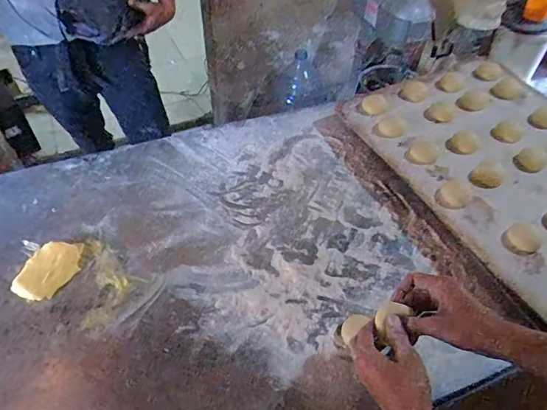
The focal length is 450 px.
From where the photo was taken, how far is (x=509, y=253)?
69.9 cm

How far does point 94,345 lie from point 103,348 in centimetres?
1.4

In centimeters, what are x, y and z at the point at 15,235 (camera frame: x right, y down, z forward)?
(-42.2, 5.0, 74.0)

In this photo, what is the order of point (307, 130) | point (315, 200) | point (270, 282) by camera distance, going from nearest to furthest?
point (270, 282) → point (315, 200) → point (307, 130)

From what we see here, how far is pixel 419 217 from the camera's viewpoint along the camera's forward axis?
0.803 meters

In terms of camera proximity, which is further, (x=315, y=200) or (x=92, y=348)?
(x=315, y=200)

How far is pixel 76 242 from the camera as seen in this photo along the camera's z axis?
2.343 ft

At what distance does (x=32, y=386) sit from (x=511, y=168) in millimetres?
832

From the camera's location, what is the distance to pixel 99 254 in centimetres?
70.9

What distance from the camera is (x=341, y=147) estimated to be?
3.014ft

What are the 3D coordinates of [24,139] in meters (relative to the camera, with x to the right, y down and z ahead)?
(-1.111, -0.295, 2.016)

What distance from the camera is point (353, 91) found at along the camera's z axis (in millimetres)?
2254

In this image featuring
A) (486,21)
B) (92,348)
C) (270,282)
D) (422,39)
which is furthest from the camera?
(486,21)

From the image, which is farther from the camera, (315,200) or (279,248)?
(315,200)

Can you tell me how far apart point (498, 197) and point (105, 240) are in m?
0.670

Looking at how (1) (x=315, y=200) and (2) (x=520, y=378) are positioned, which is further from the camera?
(1) (x=315, y=200)

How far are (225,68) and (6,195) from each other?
59.82 inches

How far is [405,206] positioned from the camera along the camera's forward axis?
827mm

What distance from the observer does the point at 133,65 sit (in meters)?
1.373

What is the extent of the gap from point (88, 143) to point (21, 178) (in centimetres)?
74.0

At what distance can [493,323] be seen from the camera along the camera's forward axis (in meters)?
0.532

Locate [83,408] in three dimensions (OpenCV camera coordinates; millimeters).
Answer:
(-236, 253, 560)

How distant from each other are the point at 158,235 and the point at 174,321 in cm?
16.1
